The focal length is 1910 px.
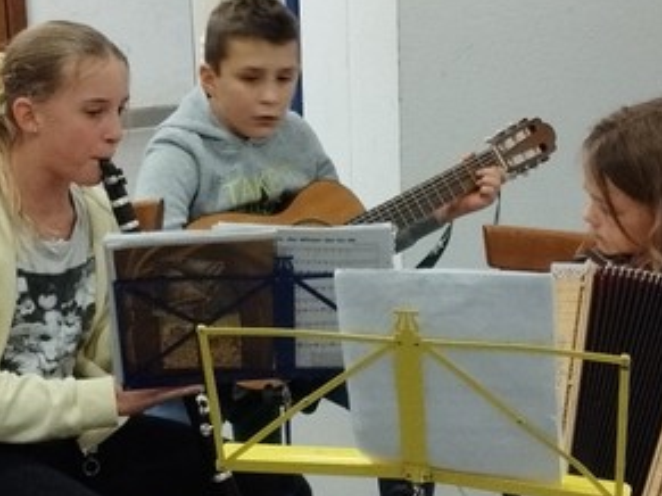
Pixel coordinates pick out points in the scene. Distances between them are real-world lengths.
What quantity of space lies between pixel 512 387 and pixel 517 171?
861 millimetres

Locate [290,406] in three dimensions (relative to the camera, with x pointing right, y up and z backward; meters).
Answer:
(-0.05, -0.20, -2.42)

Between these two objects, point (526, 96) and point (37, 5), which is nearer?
point (526, 96)

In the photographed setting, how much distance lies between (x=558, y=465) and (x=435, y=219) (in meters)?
0.86

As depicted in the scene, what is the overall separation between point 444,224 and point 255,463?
36.0 inches

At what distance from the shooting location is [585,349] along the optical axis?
2377 millimetres

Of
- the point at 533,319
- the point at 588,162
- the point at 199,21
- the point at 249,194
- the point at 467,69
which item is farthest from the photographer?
the point at 199,21

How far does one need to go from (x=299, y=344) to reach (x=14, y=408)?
1.39 feet

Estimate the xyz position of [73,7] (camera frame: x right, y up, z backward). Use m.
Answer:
(-0.89, 0.83, -6.57)

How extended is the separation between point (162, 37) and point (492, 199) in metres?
3.93

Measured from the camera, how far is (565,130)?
3990 mm

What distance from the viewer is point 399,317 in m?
2.06

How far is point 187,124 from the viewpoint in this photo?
122 inches

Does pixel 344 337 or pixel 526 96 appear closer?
pixel 344 337

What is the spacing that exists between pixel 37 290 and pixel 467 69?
4.95 feet

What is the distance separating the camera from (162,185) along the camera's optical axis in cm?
303

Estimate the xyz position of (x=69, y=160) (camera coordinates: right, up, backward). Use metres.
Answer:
(-0.36, 0.12, -2.62)

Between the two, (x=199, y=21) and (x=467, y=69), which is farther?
(x=199, y=21)

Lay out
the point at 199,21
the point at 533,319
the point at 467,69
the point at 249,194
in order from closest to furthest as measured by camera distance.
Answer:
the point at 533,319
the point at 249,194
the point at 467,69
the point at 199,21

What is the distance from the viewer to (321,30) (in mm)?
4649

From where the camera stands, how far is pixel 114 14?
6583 millimetres

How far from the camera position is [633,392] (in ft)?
7.81

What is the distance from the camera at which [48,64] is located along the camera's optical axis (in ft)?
8.52
